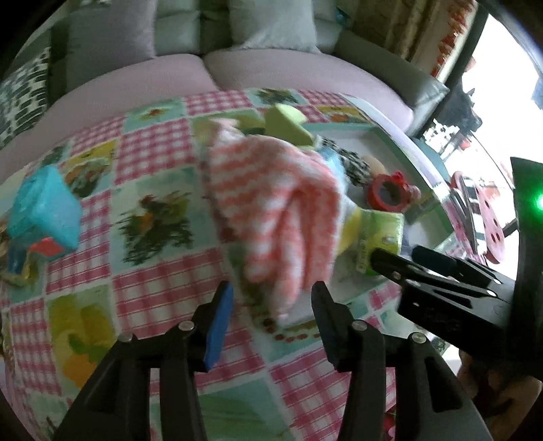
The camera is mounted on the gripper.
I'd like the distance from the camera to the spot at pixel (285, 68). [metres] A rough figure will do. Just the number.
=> 0.49
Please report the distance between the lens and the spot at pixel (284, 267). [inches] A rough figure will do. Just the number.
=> 6
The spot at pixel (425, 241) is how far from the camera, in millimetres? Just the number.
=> 240
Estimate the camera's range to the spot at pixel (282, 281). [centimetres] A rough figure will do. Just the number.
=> 14
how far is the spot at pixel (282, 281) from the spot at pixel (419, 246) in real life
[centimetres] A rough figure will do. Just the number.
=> 15
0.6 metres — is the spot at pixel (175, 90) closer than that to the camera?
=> Yes
